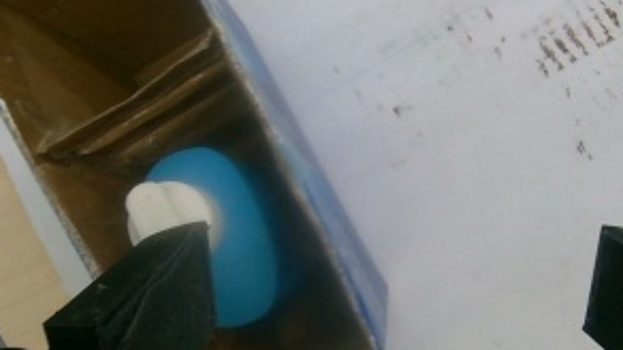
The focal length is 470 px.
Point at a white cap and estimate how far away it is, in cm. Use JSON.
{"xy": [167, 205], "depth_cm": 16.7}
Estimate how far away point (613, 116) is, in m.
0.355
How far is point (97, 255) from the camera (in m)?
0.210
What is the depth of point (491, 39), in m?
0.358
